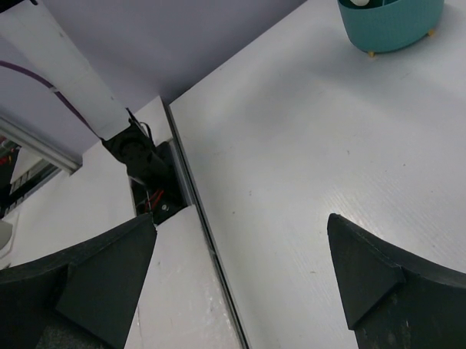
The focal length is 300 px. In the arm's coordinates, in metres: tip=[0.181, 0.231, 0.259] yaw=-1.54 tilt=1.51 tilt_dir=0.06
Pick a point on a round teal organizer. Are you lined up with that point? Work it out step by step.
Round teal organizer: pixel (385, 26)
Spot straight below the gripper: (348, 318)
Error right in the picture ≈ 0.137 m
Error up in the picture ≈ 0.372 m
Picture right, in the arm's axes = (cos(yaw), sin(yaw)) = (cos(-1.54), sin(-1.54)) = (0.031, -1.000)
Picture up, in the arm's axes = (-sin(yaw), cos(yaw)) = (1.000, 0.031)
Move = error right × picture right + error up × picture up = 0.137 × (0.031, -1.000) + 0.372 × (1.000, 0.031) = (0.376, -0.125) m
Goal = tip + move = (0.181, 0.231) + (0.376, -0.125) = (0.557, 0.106) m
Distance to move = √(0.376² + (-0.125)²) = 0.396 m
Lined up (within 0.02 m)? 0.396 ≥ 0.02, so no
